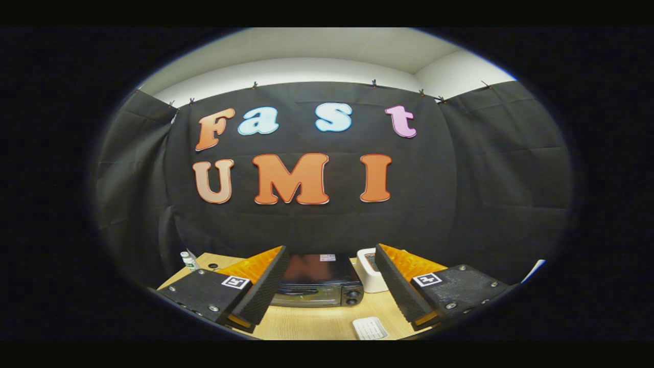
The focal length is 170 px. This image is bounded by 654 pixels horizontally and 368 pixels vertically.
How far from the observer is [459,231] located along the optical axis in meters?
0.829

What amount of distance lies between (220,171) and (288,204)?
0.449 m

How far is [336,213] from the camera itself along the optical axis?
0.857m

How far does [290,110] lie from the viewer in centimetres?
81.1

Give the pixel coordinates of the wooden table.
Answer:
[307,322]

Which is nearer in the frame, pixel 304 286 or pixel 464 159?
pixel 304 286

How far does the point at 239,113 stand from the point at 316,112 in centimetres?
46.7

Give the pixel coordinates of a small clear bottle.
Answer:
(190, 261)

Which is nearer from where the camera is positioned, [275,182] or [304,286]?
[304,286]

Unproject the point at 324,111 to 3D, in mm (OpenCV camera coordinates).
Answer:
(-43, -506, 831)

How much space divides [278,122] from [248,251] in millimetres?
852

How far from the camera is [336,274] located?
0.448 metres

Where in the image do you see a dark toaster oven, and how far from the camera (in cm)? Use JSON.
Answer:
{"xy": [319, 283], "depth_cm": 39.8}

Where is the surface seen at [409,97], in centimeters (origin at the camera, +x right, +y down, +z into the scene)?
(52.5, -72.6, 87.2)

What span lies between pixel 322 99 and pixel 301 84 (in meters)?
0.205

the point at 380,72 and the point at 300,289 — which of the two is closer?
the point at 300,289

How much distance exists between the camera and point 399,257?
0.119 meters

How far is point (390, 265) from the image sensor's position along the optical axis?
0.109 meters

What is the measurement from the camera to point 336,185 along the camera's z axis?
849 millimetres

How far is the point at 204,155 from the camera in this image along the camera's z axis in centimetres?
76.9
